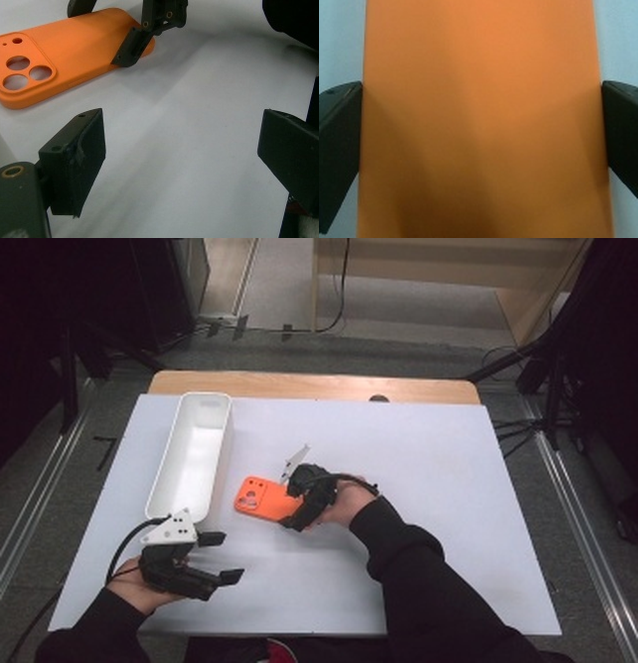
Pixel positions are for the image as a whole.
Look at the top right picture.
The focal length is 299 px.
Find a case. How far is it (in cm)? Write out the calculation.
Position in the image: (481, 111)
Endpoints: (363, 105), (600, 105)
Apparent size = 600 - 363 = 237 px
True size ≈ 6.8 cm
Depth = focal length × true size / apparent size = 299 × 6.8 / 237 = 8.6 cm
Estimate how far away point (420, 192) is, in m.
0.08
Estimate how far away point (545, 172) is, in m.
0.08
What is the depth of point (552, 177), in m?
0.08
